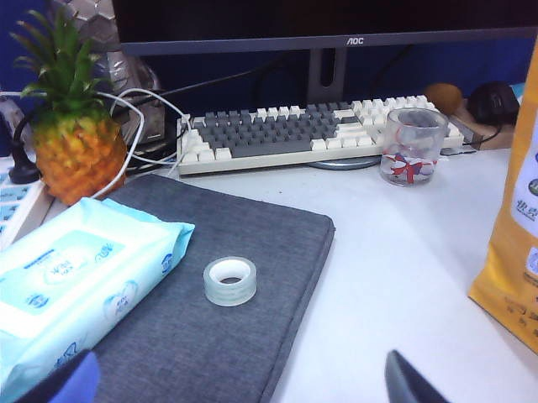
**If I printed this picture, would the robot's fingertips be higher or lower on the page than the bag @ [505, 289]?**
lower

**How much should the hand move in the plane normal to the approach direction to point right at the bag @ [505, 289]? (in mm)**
197 millimetres to the right, 138 millimetres down

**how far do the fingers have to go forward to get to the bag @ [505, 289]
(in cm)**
18.0 centimetres

